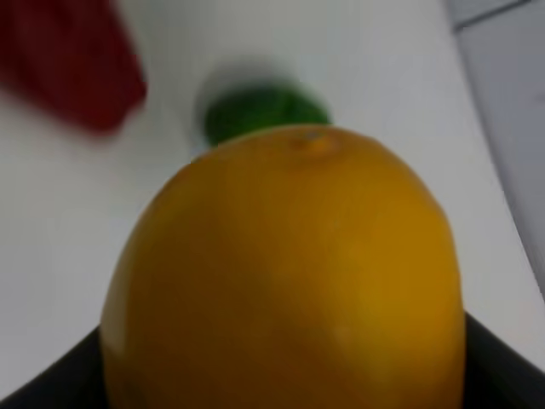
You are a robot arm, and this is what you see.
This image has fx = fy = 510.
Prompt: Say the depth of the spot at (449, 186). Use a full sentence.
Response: From where the picture was taken, the spot at (449, 186) is about 39.4cm away.

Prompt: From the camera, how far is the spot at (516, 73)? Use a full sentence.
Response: The estimated depth of the spot at (516, 73) from the camera is 41.3cm.

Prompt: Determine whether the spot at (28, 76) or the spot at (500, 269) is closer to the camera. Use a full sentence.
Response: The spot at (28, 76) and the spot at (500, 269) differ in depth, and the closer of them is the spot at (28, 76).

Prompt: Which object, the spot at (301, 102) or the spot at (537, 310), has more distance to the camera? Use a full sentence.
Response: Between the spot at (301, 102) and the spot at (537, 310), the one lying at greater depth is the spot at (537, 310).

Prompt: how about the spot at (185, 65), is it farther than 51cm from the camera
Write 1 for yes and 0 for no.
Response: 0

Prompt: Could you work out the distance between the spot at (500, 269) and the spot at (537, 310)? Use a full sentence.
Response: A straight line from the spot at (500, 269) to the spot at (537, 310) would be 5.4cm long.

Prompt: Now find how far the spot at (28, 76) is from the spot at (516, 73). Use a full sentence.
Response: The direct distance between the spot at (516, 73) and the spot at (28, 76) works out to 35.9cm.

